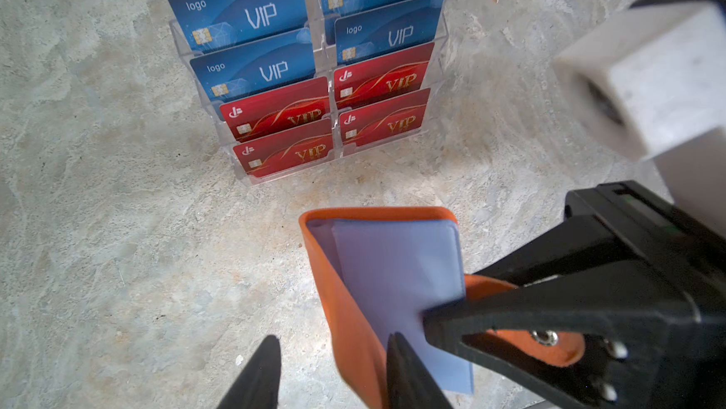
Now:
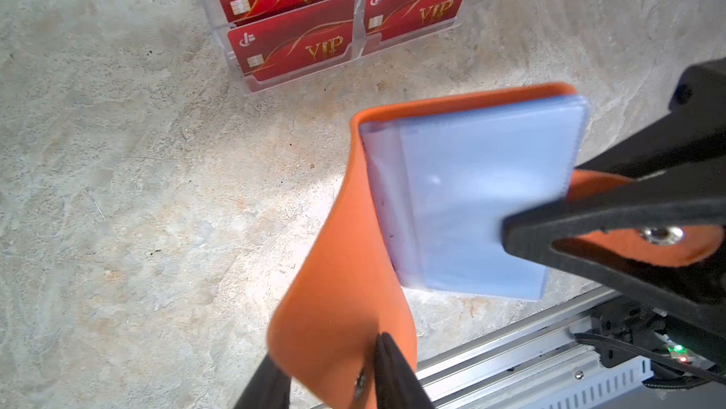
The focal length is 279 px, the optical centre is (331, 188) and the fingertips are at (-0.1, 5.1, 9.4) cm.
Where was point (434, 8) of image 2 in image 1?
[399, 122]
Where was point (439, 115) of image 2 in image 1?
[360, 221]
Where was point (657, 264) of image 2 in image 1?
[549, 364]
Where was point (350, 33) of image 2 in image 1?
[331, 142]
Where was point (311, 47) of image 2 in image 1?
[299, 152]
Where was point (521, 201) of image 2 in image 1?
[432, 298]
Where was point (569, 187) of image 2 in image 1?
[465, 289]
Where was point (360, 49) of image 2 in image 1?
[341, 152]
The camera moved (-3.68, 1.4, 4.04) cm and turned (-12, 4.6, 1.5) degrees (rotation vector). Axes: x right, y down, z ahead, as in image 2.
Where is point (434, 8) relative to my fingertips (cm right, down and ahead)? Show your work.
Match in image 1: (399, 122)
Lens distortion: small
With the camera's turn undone = (399, 122) rotated by (12, -4.6, -1.5) degrees = (377, 56)
Shift in x = 377 - 434 = -57 px
Pixels from centre = 377 - 331 = 46 px
Depth = (focal length * move right - pixels from centre * move ahead) / shift = (279 * (-3.68) - 46 * 4.04) / (-57) = (-1026.72 - 185.84) / (-57) = -1212.56 / (-57) = 21.3 cm
Right of the camera ~ 7.9 cm
Down from the camera ~ -12.9 cm
From the fingertips = (right, down, depth) - fingertips = (7.9, -12.9, 21.3) - (-0.1, 5.1, 9.4) = (8.0, -18.0, 11.9) cm
Is that point where the fingertips would close? no
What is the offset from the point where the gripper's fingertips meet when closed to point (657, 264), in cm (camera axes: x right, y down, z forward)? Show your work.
Match in image 1: (549, 364)
Lens distortion: small
With the camera's turn undone = (549, 364) rotated by (12, -4.6, -1.5) degrees = (500, 280)
Shift in x = 500 - 657 = -157 px
Pixels from centre = 500 - 331 = 169 px
Depth = (focal length * move right - pixels from centre * move ahead) / shift = (279 * (-3.68) - 169 * 4.04) / (-157) = (-1026.72 - 682.76) / (-157) = -1709.48 / (-157) = 10.9 cm
Right of the camera ~ 12.8 cm
Down from the camera ~ 2.7 cm
From the fingertips = (right, down, depth) - fingertips = (12.8, 2.7, 10.9) - (-0.1, 5.1, 9.4) = (12.9, -2.4, 1.5) cm
Is that point where the fingertips would close? no
